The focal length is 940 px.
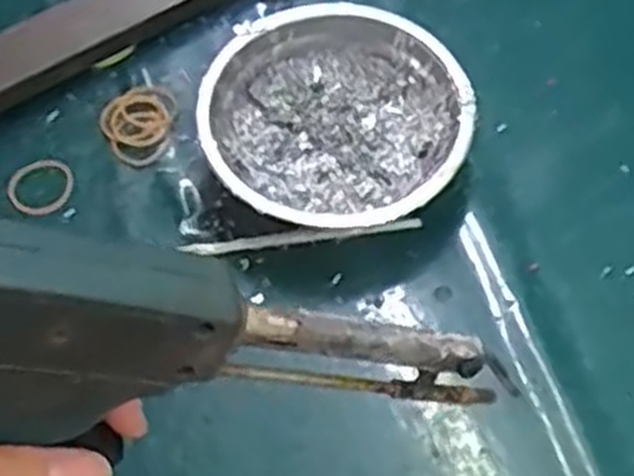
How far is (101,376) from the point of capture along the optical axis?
25.8 centimetres

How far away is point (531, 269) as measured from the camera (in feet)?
1.454

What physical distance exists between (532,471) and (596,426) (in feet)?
0.122

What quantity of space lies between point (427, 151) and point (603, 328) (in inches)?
4.68

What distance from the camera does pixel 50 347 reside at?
0.245 m

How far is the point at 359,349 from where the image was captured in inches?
11.08

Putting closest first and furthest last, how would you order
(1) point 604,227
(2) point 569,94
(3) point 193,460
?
(3) point 193,460
(1) point 604,227
(2) point 569,94

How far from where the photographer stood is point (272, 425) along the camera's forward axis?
39.7cm

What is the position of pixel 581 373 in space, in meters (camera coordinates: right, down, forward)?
(0.120, 0.061, 0.419)

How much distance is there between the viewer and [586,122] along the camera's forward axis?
0.491 m

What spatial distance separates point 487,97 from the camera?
498 mm

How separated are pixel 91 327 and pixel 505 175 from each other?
0.280 meters

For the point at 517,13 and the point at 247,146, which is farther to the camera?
the point at 517,13

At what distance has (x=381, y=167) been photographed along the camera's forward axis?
0.463 meters

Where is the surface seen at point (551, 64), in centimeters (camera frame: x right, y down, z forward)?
(13.0, -9.6, 50.8)

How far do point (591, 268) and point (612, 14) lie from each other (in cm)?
16.3

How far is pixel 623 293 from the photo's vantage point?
43.3 centimetres

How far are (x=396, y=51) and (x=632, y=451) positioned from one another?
22.5 centimetres

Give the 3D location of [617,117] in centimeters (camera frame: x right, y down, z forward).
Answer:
(16.1, -6.4, 48.9)

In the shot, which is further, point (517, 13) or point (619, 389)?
point (517, 13)

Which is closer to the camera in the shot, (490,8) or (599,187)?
(599,187)

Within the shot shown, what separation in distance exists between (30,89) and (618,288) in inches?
12.11

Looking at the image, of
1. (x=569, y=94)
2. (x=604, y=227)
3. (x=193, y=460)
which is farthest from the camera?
(x=569, y=94)
